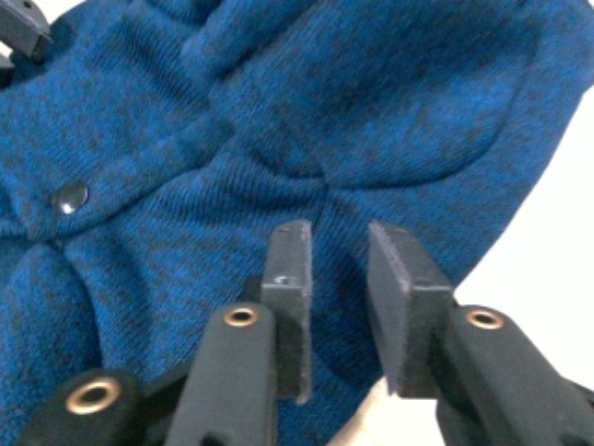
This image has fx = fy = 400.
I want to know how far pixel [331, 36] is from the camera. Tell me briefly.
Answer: Pixel [331, 36] appears at a camera distance of 10.9 centimetres.
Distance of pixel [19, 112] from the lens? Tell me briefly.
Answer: The depth of pixel [19, 112] is 15.0 centimetres.
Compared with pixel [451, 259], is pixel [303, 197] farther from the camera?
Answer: yes
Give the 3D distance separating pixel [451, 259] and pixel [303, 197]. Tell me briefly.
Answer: The vector from pixel [451, 259] to pixel [303, 197] has a length of 4.3 centimetres.
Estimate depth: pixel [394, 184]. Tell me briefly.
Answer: Seen from the camera, pixel [394, 184] lies at a depth of 10.1 centimetres.
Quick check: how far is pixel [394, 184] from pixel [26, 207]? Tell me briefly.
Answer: The real-world distance between pixel [394, 184] and pixel [26, 207] is approximately 10.8 centimetres.
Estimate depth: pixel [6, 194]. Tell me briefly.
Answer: Pixel [6, 194] appears at a camera distance of 13.7 centimetres.
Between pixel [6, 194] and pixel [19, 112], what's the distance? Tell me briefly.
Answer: The real-world distance between pixel [6, 194] and pixel [19, 112] is approximately 3.5 centimetres.
